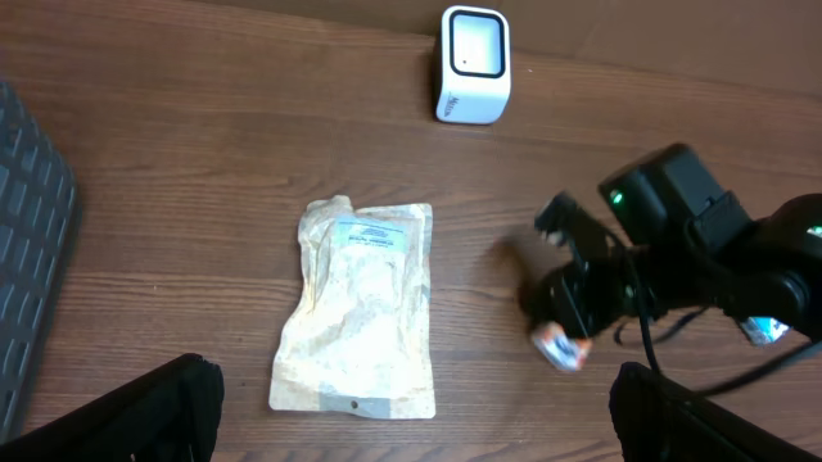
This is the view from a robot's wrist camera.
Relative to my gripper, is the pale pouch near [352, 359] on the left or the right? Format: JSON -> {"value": "left"}
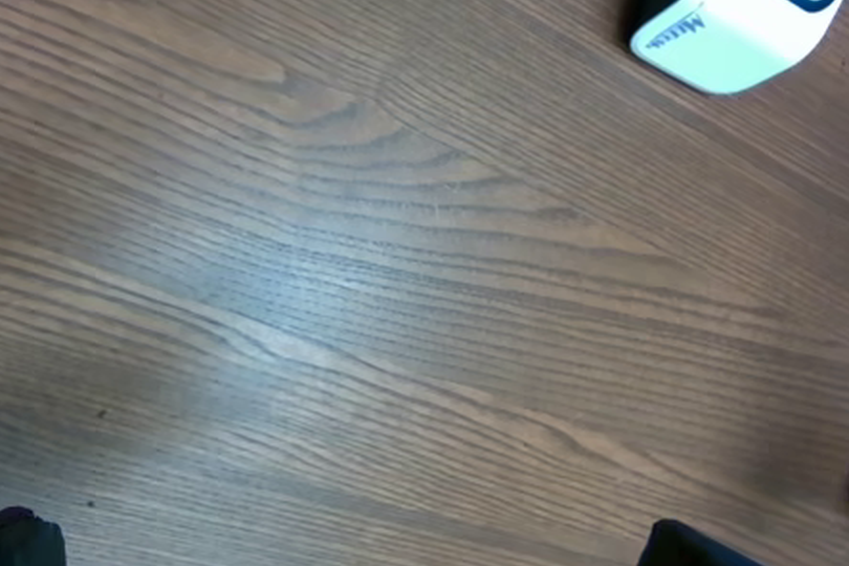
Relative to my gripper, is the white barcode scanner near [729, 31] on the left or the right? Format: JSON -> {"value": "right"}
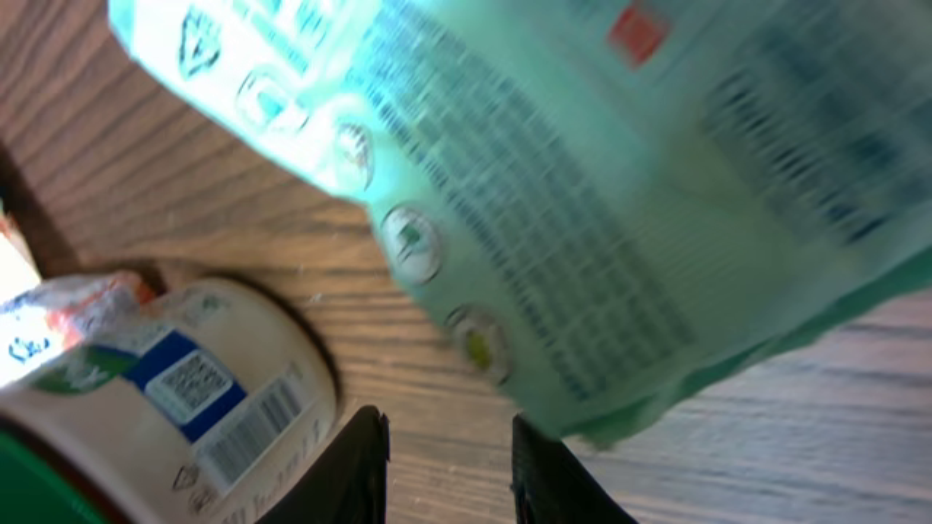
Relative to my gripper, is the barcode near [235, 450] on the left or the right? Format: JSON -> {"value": "left"}
